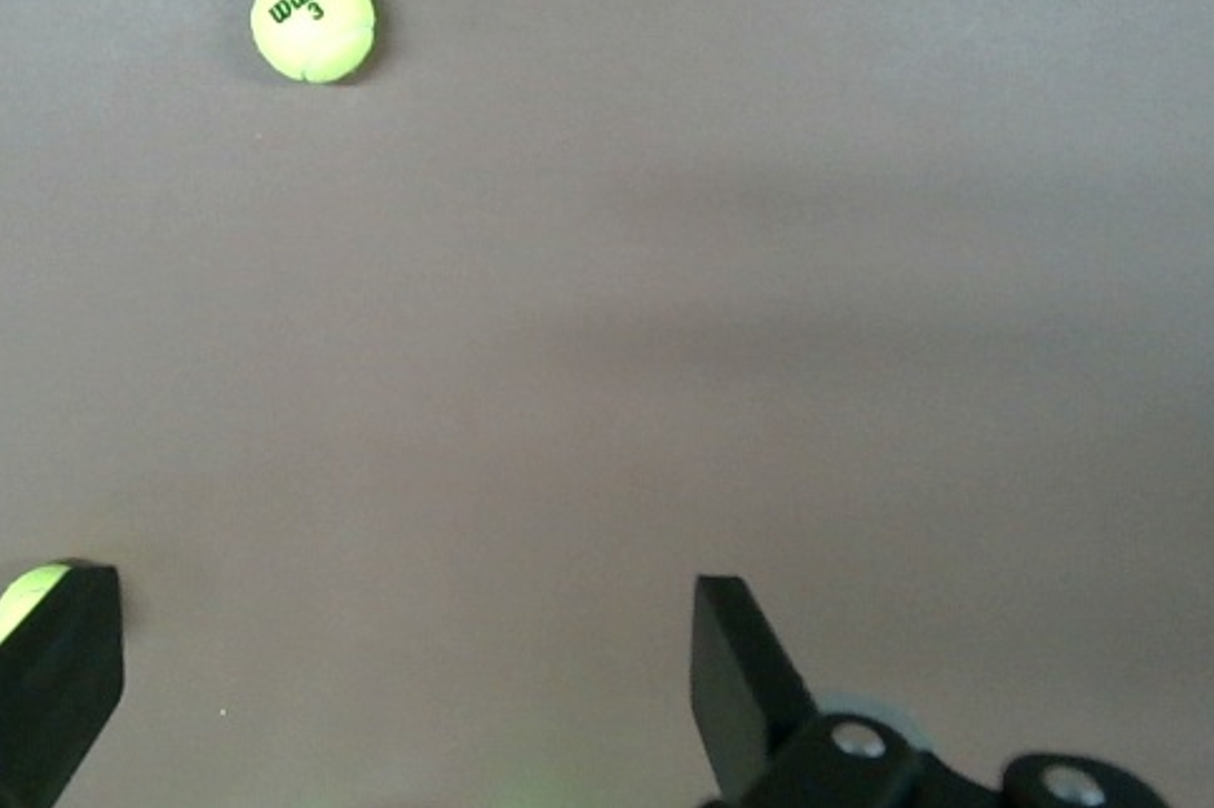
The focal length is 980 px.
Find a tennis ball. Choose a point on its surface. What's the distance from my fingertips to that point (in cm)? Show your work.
Where the fingertips would meet: at (408, 629), depth ≈ 16.4 cm
Tennis ball: at (314, 13), depth ≈ 52.5 cm
Ahead = object depth − fingertip depth = 52.5 − 16.4 = 36.1 cm
Right of the fingertips ≈ -7.3 cm
Down from the fingertips ≈ -19.6 cm
Distance = √(ahead² + right² + down²) = √(36.1² + (-7.3)² + (-19.6)²) = 41.7 cm
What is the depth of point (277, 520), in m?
0.649
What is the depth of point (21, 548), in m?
0.653
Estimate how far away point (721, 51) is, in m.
0.589
